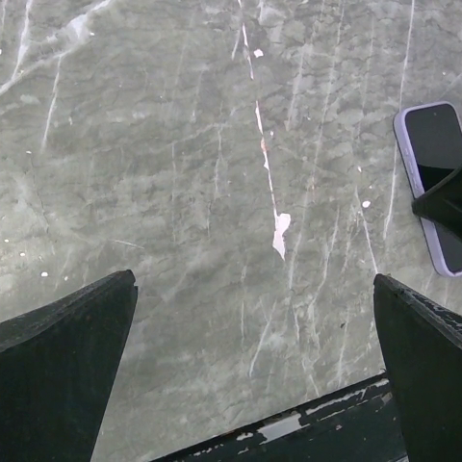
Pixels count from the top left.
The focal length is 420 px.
> how far do the fingers have to go forward to get to the phone case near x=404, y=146
20.5 cm.
> Which way, and how far, should the hand shift sideways to be centered on the phone case?
Roughly 12.1 cm right.
